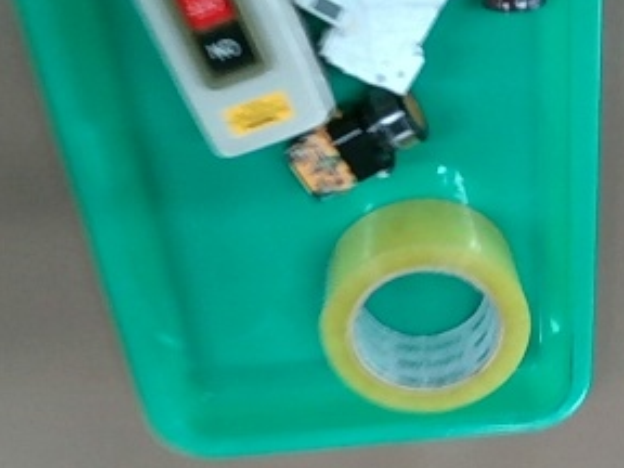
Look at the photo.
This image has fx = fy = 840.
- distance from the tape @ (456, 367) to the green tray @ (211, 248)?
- 153 millimeters
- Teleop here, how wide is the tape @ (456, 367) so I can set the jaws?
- 104 millimeters
